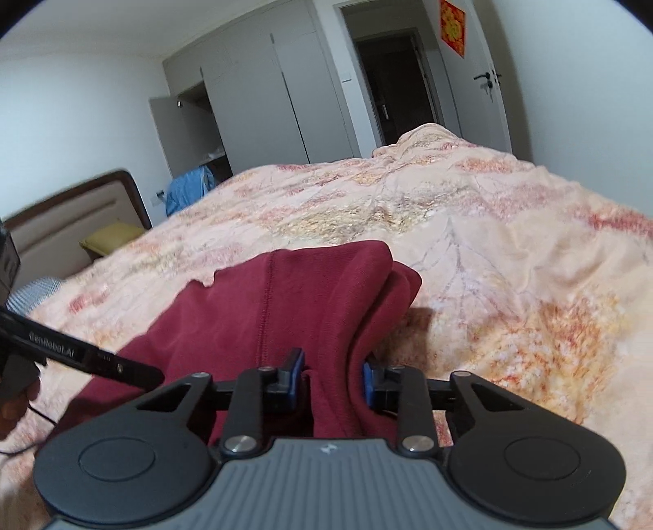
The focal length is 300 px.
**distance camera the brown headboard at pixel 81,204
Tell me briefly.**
Depth: 56.9 in.

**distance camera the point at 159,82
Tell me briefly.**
Depth: 91.8 in.

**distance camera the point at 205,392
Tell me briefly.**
Depth: 3.0 in.

